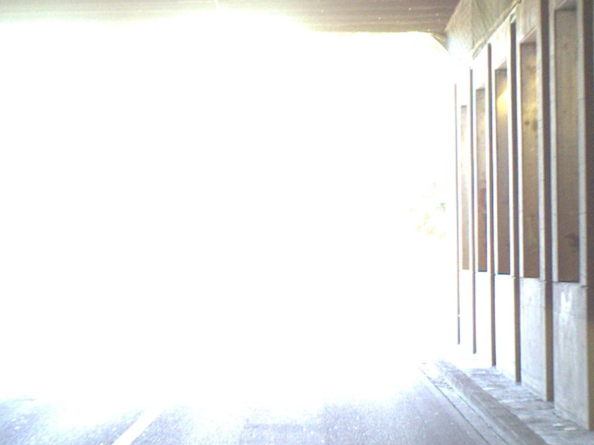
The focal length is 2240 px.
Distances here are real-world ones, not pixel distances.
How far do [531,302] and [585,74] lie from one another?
4.83 meters

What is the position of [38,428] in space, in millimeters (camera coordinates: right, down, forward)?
(-2241, 1773, 19483)

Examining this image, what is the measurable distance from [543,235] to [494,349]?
7469mm

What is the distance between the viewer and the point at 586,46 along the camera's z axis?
1918cm

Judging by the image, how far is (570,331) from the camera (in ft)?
66.4

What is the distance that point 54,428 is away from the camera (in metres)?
19.5

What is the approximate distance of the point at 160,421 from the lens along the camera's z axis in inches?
789

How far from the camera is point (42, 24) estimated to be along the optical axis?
30322 mm

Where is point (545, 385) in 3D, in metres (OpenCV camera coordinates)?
(2.45, 1.59, 21.97)

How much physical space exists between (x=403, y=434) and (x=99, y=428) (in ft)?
8.83

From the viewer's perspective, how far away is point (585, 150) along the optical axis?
19154 millimetres

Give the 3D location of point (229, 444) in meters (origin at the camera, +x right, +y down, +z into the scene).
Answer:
(-0.53, 1.74, 17.70)

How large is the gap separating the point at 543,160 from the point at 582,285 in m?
3.29

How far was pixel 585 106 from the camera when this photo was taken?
1917 cm

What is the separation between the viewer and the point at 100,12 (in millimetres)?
29072

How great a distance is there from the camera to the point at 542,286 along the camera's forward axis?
875 inches

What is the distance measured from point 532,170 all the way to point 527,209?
6.93ft
